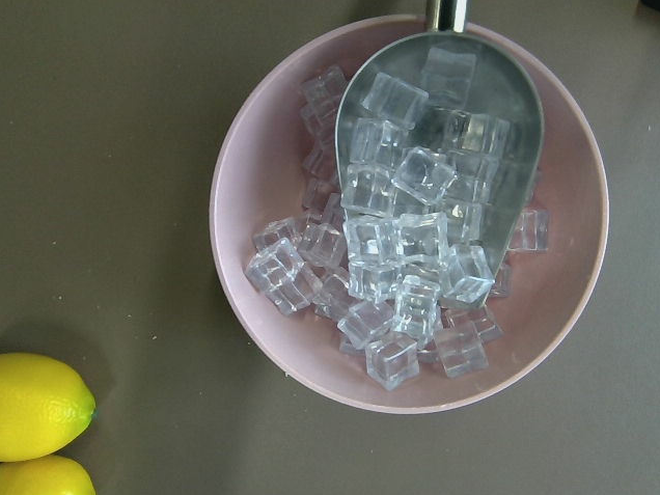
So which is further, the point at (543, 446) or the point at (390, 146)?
The point at (543, 446).
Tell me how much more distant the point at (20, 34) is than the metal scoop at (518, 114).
Roughly 0.104 m.
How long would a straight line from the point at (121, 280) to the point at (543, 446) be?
Roughly 0.331 m.
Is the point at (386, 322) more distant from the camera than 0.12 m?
Yes.
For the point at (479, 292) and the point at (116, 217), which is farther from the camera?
The point at (116, 217).
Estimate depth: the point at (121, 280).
Roughly 0.348 m.
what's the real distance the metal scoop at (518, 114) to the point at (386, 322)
Roughly 0.126 m.
